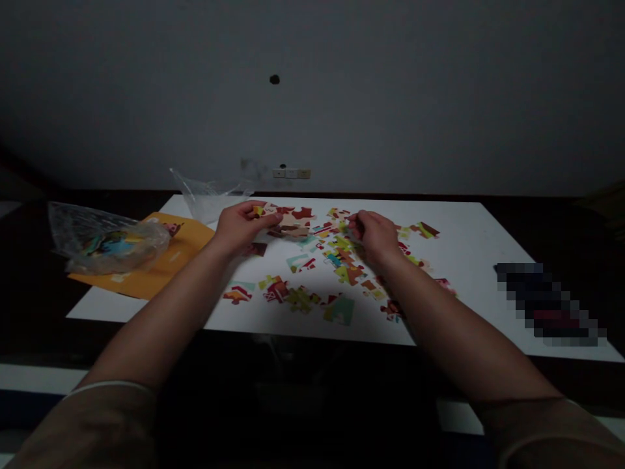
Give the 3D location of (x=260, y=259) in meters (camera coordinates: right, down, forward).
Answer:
(-0.116, 0.072, 0.428)

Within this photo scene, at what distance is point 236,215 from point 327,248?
228mm

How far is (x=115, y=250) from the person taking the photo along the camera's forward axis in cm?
31.4

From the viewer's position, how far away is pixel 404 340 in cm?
34.2

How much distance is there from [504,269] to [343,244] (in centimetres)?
30.8

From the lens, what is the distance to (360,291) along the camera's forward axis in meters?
0.394

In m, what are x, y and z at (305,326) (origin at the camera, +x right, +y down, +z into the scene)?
(-0.014, 0.204, 0.342)

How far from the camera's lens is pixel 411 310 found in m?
0.343

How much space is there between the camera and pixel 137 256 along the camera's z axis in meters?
0.323

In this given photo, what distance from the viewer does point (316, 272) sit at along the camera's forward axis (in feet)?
1.361

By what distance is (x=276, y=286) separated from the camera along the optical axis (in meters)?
0.388

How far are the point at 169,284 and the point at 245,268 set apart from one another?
15.1 cm

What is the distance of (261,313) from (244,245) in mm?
166

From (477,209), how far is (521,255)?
0.181 metres

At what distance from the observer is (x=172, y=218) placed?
0.423 m

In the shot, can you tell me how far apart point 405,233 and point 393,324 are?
0.264 m

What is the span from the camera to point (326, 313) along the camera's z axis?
1.179ft

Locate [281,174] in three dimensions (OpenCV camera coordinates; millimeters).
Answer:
(-211, -531, 1322)
